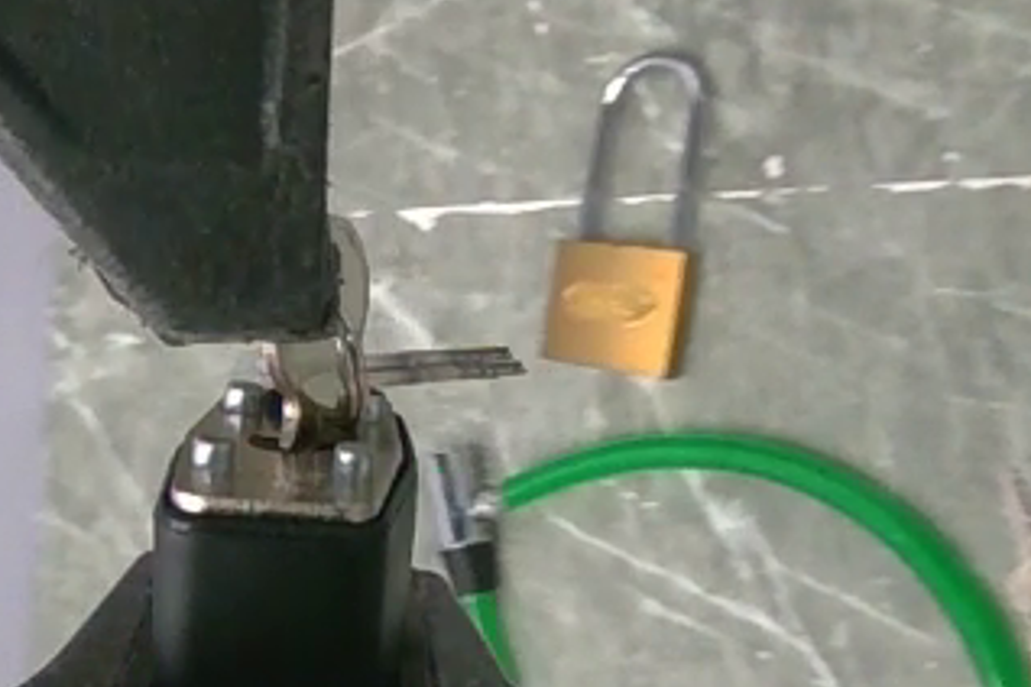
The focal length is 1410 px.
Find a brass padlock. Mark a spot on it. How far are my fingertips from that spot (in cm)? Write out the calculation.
Where the fingertips would meet: pixel (305, 595), depth ≈ 14.9 cm
Brass padlock: pixel (620, 293), depth ≈ 50.1 cm
Ahead = object depth − fingertip depth = 50.1 − 14.9 = 35.2 cm
Right of the fingertips ≈ 9.8 cm
Down from the fingertips ≈ -6.6 cm
Distance = √(ahead² + right² + down²) = √(35.2² + 9.8² + (-6.6)²) = 37.1 cm
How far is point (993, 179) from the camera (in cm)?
42.2
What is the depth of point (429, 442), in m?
0.58
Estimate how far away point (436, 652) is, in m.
0.11
